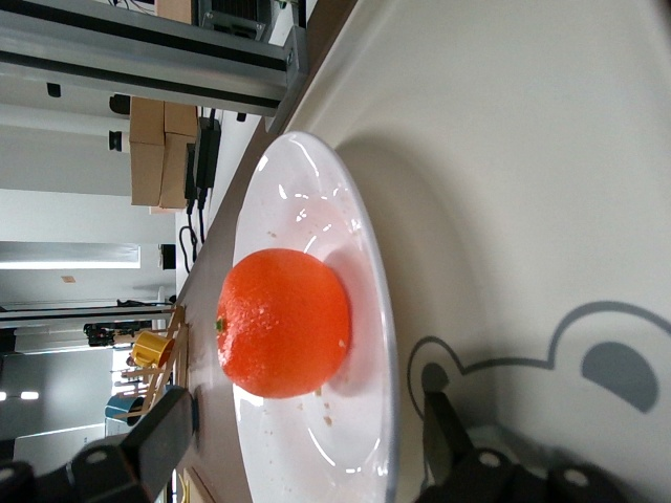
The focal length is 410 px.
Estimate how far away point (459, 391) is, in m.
0.142
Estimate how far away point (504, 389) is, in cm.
12.5
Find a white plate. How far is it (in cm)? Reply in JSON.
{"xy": [322, 445], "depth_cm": 23.0}
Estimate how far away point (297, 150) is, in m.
0.197
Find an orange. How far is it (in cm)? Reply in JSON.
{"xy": [283, 311], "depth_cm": 17.6}
